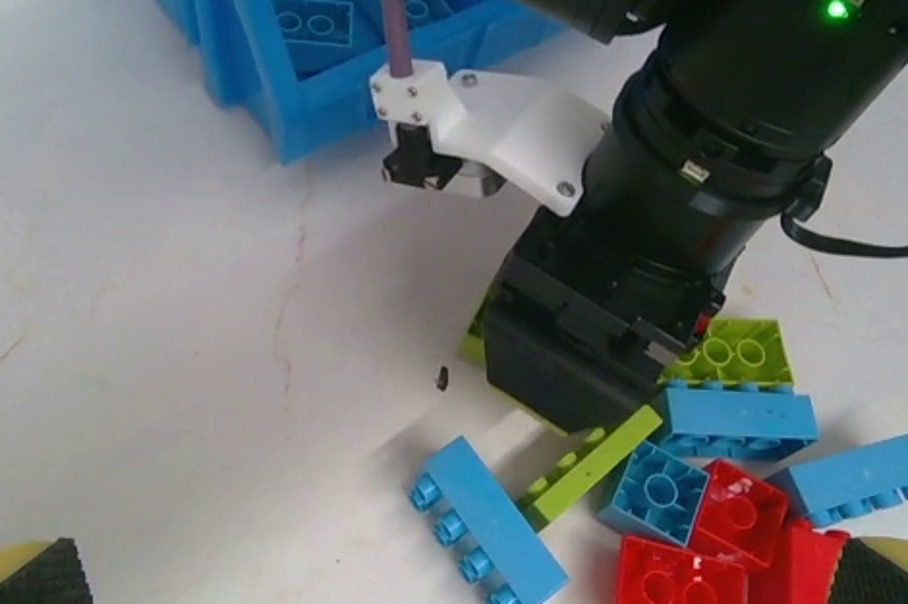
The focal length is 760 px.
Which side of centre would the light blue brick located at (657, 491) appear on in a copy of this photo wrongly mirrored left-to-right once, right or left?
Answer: left
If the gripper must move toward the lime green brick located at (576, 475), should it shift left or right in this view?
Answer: right
